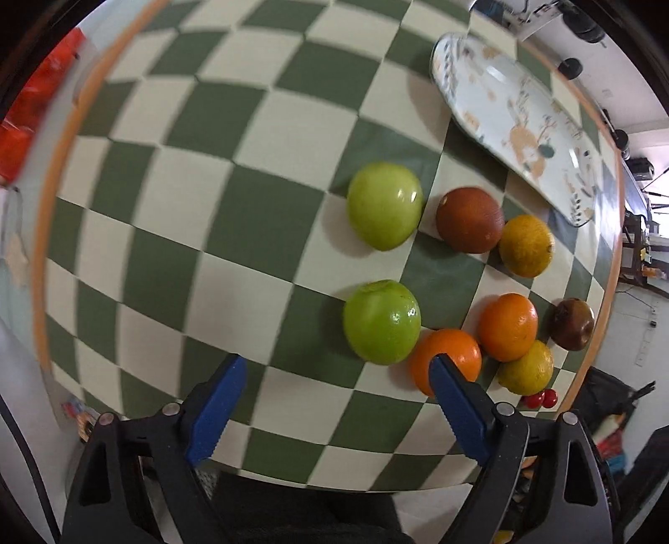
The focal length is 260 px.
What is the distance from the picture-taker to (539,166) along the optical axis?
0.189m

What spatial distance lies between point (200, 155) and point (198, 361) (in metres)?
0.171

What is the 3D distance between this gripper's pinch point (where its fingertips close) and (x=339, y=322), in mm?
68

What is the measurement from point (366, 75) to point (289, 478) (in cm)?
40.8

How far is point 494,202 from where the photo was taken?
0.149 m

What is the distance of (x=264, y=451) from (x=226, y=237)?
0.206 m

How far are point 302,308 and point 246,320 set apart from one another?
4.5cm

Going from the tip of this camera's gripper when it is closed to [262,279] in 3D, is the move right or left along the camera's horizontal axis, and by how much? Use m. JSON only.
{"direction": "left", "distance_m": 0.055}

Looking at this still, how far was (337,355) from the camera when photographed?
202mm

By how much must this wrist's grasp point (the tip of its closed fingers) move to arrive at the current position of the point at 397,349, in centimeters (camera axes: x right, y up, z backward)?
(3.9, -0.7, -2.7)

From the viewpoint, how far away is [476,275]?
0.206 meters

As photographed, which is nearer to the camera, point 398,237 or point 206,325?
point 398,237

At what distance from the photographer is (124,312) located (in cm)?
17.5

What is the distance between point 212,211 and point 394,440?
0.891ft

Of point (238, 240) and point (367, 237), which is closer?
point (367, 237)

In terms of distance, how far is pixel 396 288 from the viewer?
0.166 metres

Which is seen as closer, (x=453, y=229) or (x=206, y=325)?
(x=453, y=229)

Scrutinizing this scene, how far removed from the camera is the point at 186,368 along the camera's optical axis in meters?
0.190

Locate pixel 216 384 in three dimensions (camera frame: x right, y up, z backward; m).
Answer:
(-0.045, -0.038, -0.084)

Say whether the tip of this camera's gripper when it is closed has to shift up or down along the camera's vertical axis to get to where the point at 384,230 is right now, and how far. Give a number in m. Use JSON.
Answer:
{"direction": "up", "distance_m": 0.066}

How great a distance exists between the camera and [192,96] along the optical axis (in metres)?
0.152

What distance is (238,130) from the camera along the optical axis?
165 millimetres

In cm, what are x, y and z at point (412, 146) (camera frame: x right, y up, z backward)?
(6.2, 11.3, -18.2)

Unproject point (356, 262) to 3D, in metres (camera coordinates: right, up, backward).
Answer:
(0.015, 0.017, -0.192)

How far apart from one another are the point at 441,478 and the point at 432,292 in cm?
26.5
